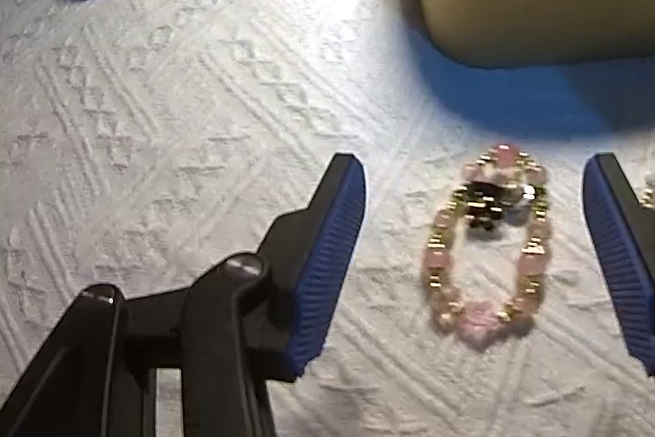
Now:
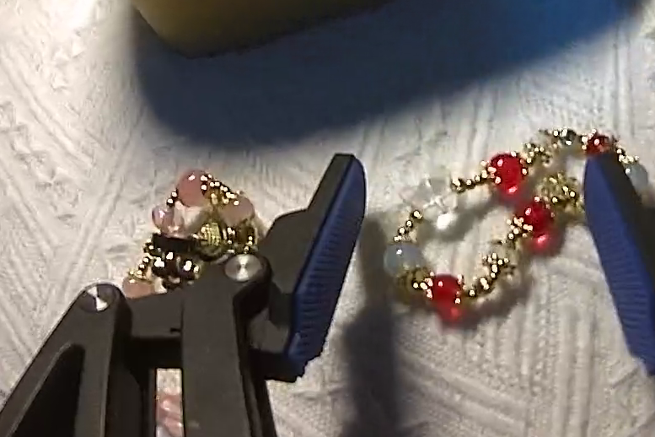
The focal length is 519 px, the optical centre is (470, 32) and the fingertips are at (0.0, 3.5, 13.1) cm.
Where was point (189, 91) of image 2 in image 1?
[464, 90]
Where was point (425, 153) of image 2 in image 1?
[649, 159]
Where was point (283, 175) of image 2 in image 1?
[556, 160]
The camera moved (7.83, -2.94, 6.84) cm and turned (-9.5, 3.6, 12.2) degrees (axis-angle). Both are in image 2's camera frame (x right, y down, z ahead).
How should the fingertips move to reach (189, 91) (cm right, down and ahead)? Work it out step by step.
Same point in image 1: (464, 90)
Lens distortion: too large to triangulate
Depth by eye ≈ 14.8 cm
Right of the camera ≈ -9.0 cm
Down from the camera ≈ 1.9 cm
From the fingertips = (right, down, depth) − fingertips = (-9.0, 1.9, 14.8) − (0.0, 3.5, 13.1) = (-9.0, -1.6, 1.7) cm
Between the fingers? no
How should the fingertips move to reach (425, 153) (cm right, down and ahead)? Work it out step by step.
Same point in image 1: (649, 159)
Lens distortion: too large to triangulate
Depth by eye ≈ 13.9 cm
Right of the camera = (x − centre x) × depth / focal length = (425 − 470) × 13.9 / 519 = -1.2 cm
Down from the camera = (y − centre y) × depth / focal length = (153 − 32) × 13.9 / 519 = 3.2 cm
From the fingertips = (right, down, depth) − fingertips = (-1.2, 3.2, 13.9) − (0.0, 3.5, 13.1) = (-1.2, -0.3, 0.8) cm
Between the fingers? maybe
